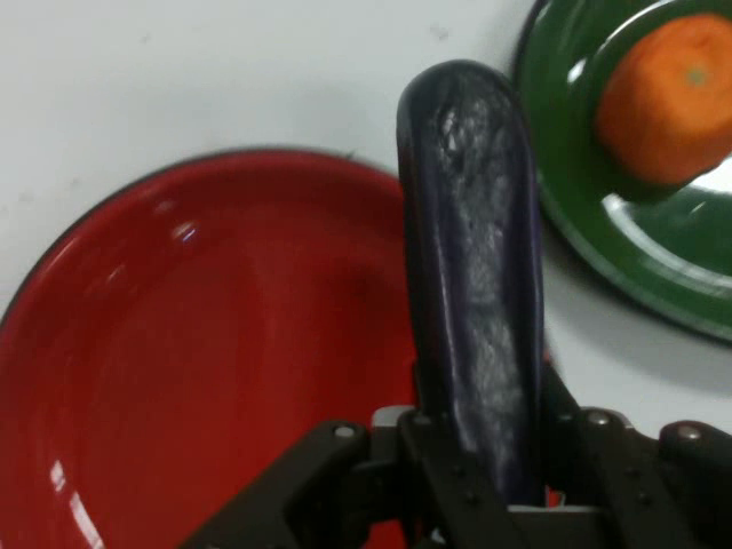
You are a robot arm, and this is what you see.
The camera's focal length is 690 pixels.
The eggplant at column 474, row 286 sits 15.9cm from the camera.
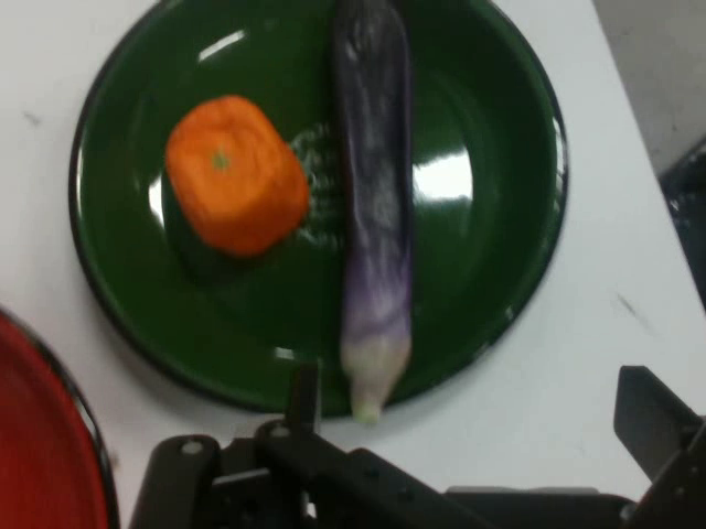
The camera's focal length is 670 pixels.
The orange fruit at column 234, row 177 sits 27.8cm from the camera.
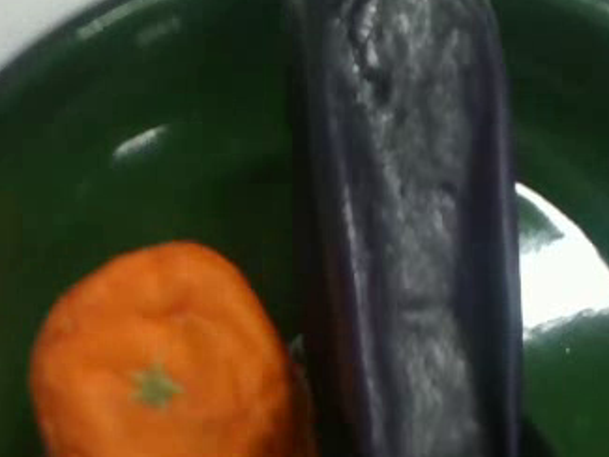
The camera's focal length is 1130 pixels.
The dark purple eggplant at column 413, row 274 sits 16.3cm from the camera.
